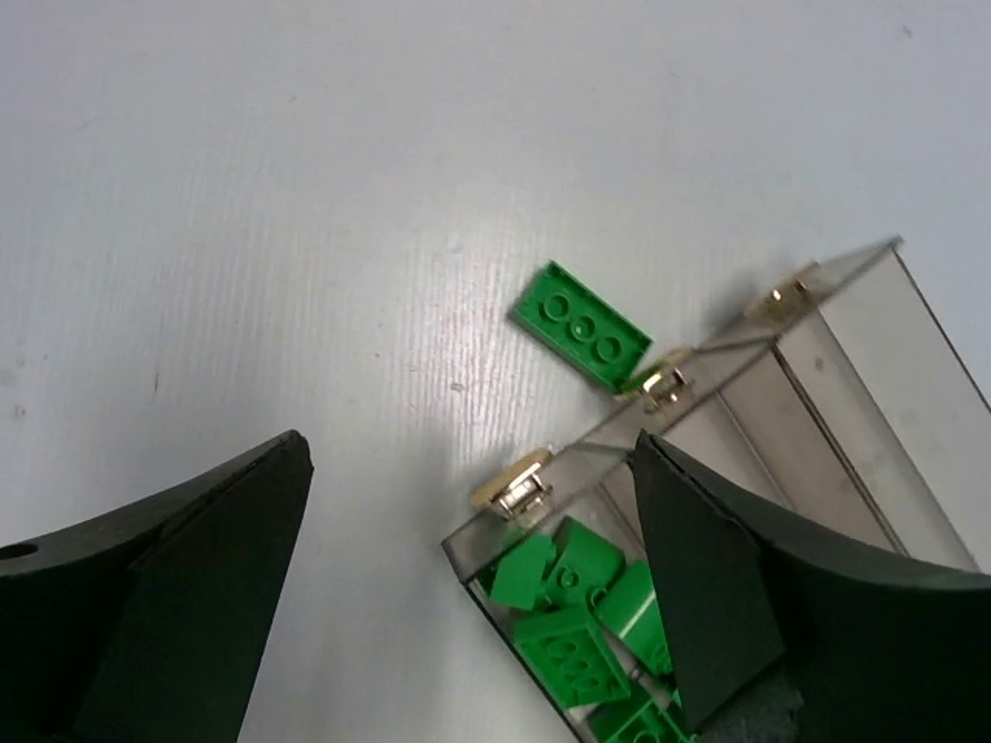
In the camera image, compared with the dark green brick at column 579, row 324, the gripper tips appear lower.
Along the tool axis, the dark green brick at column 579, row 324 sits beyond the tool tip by 124 mm.
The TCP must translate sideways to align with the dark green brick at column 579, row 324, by 46 mm right.
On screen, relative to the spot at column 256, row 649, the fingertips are higher.
